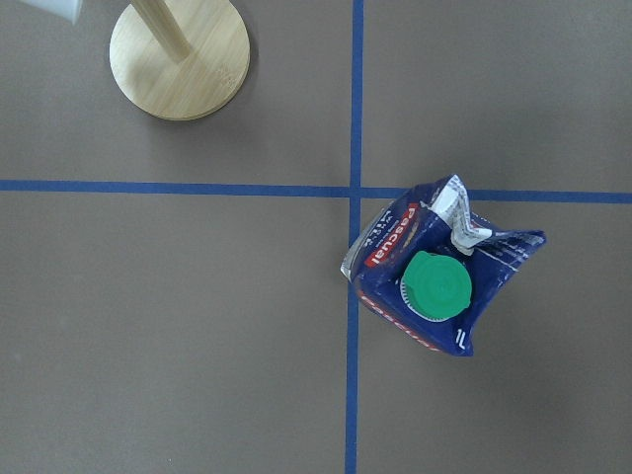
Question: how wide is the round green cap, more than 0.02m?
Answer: Yes.

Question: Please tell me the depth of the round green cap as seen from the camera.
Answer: Close to 0.219m.

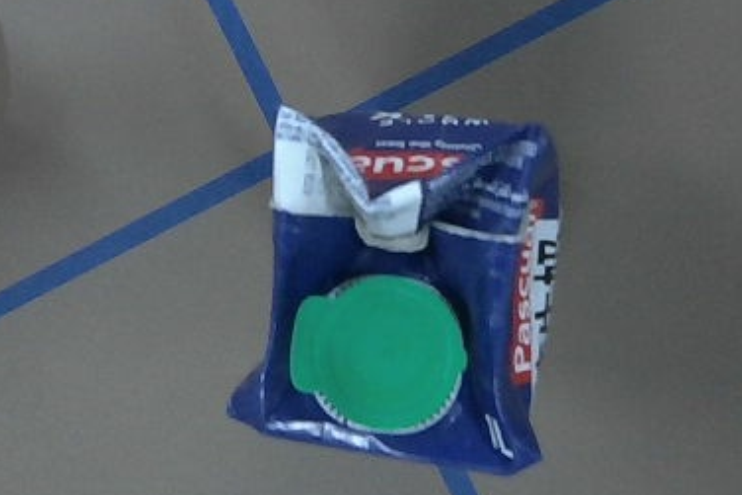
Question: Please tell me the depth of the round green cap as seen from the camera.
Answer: Close to 0.186m.

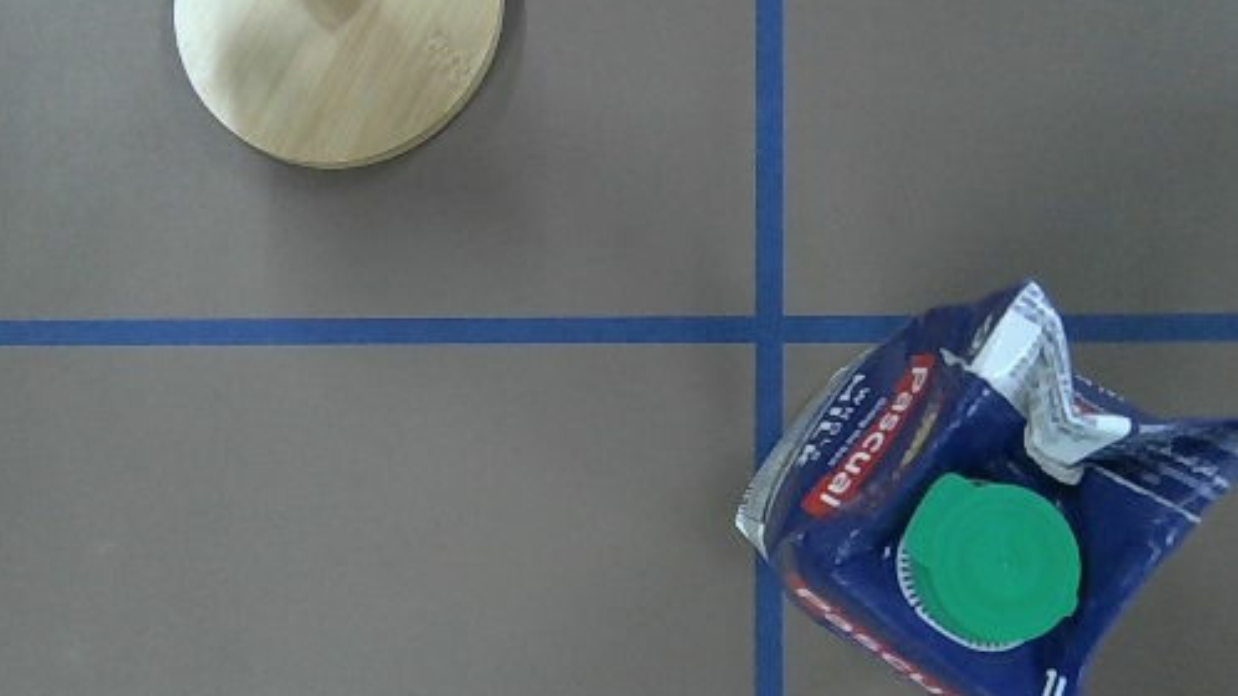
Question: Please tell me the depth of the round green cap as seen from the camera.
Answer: Close to 0.221m.

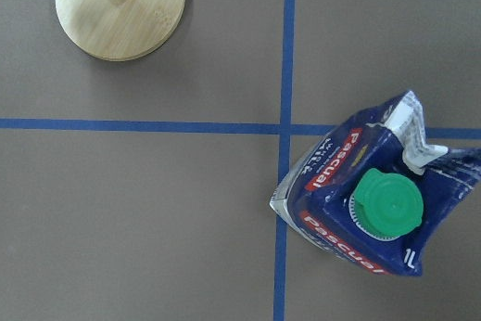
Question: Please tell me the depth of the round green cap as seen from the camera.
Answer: Close to 0.205m.

